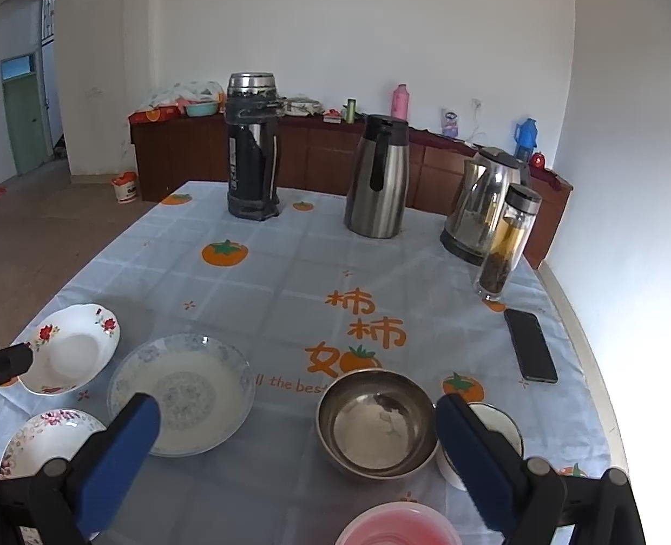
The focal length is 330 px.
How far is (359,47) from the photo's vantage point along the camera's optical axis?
2.171 metres

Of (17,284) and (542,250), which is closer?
(17,284)

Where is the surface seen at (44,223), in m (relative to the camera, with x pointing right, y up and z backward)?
(-2.819, 0.571, -2.298)

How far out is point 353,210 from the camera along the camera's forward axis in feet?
2.369

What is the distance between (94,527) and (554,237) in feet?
9.662

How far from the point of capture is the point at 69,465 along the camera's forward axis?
54 millimetres

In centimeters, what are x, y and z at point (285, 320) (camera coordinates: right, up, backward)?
(-7.2, -7.0, -47.8)

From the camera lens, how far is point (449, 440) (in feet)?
0.321

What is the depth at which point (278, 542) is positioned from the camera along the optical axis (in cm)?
22.8

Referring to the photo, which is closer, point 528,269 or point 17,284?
point 528,269

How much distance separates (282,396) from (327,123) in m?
2.215

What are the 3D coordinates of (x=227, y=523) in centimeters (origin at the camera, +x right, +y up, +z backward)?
(-9.6, -23.7, -23.4)

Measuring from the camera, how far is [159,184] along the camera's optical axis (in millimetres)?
2642

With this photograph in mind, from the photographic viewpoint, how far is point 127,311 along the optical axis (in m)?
0.447

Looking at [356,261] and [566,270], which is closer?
[356,261]

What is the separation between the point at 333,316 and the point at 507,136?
8.584 ft

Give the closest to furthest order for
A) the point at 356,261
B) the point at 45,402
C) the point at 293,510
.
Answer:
the point at 293,510
the point at 45,402
the point at 356,261

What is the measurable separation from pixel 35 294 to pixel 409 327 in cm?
233.2

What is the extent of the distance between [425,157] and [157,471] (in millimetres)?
2326

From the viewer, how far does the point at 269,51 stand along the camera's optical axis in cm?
226.7

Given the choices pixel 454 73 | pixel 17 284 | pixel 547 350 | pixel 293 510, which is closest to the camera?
pixel 293 510

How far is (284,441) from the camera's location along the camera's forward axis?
32.1 centimetres

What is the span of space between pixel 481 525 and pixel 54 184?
513.3 cm
